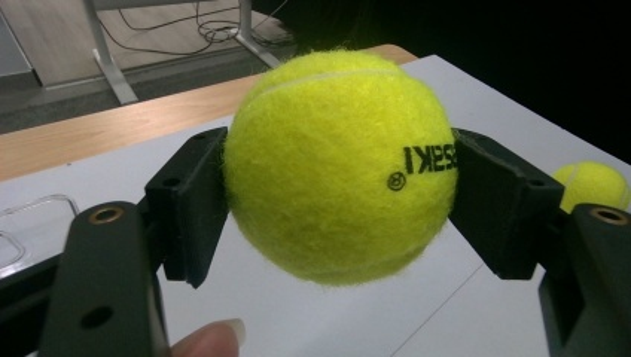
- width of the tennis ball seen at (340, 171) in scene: 67 millimeters
